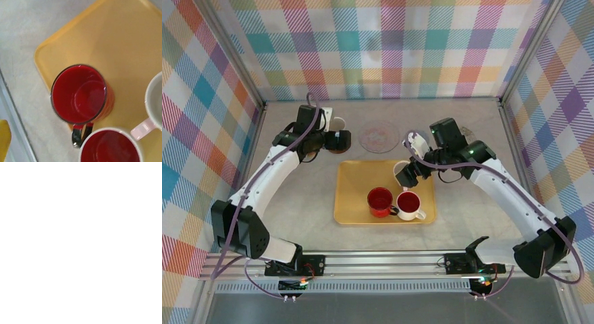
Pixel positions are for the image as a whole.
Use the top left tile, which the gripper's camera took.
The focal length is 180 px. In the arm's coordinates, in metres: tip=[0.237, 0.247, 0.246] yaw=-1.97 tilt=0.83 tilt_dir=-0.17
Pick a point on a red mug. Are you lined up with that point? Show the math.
Red mug: at (80, 93)
Where the gripper would land if lowered straight down: (128, 125)
Gap right in the picture: about -0.087 m
Gap up in the picture: about 0.059 m
Picture right, in the arm's axes = (cos(yaw), sin(yaw)) = (cos(-1.97), sin(-1.97)) = (-0.389, -0.921)
Picture up, in the arm's axes = (-sin(yaw), cos(yaw)) = (0.921, -0.389)
Move = gap right * picture right + gap up * picture up = -0.087 * (-0.389, -0.921) + 0.059 * (0.921, -0.389) = (0.088, 0.057) m
Goal = tip + move = (0.237, 0.247) + (0.088, 0.057) = (0.325, 0.304) m
Distance to move = sqrt(0.088^2 + 0.057^2) = 0.105 m
Lined up (within 0.02 m)? 0.105 >= 0.02, so no
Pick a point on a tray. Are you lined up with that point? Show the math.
Tray: at (123, 30)
Where the gripper would land if lowered straight down: (128, 125)
Gap right in the picture: about 0.003 m
Gap up in the picture: about 0.184 m
Picture right, in the arm's axes = (cos(yaw), sin(yaw)) = (cos(-1.97), sin(-1.97)) = (-0.389, -0.921)
Picture up, in the arm's axes = (-sin(yaw), cos(yaw)) = (0.921, -0.389)
Move = gap right * picture right + gap up * picture up = 0.003 * (-0.389, -0.921) + 0.184 * (0.921, -0.389) = (0.168, -0.074) m
Goal = tip + move = (0.237, 0.247) + (0.168, -0.074) = (0.405, 0.173) m
Distance to move = sqrt(0.168^2 + (-0.074)^2) = 0.184 m
Lined up (within 0.02 m)? 0.184 >= 0.02, so no
